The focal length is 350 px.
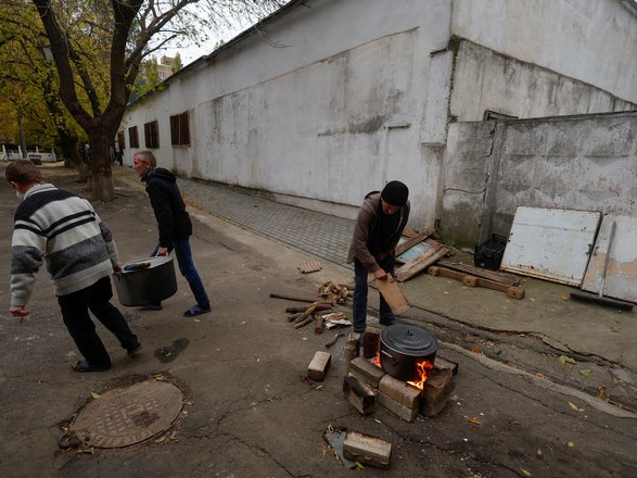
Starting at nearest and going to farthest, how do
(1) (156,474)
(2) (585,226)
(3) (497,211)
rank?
(1) (156,474), (2) (585,226), (3) (497,211)

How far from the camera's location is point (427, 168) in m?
7.40

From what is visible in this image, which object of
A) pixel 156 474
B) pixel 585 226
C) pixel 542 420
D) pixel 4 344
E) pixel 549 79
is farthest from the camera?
pixel 549 79

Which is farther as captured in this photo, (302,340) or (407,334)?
(302,340)

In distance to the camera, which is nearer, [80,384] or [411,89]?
[80,384]

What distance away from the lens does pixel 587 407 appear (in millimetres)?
3014

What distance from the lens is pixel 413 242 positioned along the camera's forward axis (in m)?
6.72

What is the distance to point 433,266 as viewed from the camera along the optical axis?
607 centimetres

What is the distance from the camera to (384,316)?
4.23 metres

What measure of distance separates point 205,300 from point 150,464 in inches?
90.6

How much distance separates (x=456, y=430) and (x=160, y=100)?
2299 centimetres

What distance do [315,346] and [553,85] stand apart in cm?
960

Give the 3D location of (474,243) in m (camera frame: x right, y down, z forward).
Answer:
(2.91, 0.09, 6.75)

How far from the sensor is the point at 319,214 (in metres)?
10.3

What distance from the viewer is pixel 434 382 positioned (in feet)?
9.00

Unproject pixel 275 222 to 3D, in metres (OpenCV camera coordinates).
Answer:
(-1.21, -0.46, 9.70)

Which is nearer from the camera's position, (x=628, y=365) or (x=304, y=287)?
(x=628, y=365)

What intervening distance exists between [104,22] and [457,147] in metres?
10.1

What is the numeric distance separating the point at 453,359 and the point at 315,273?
2.95m

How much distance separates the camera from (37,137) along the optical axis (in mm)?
24092

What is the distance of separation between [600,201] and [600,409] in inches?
142

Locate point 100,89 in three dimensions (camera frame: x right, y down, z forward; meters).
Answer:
(-9.51, -6.48, 15.04)

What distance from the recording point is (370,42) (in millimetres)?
8314
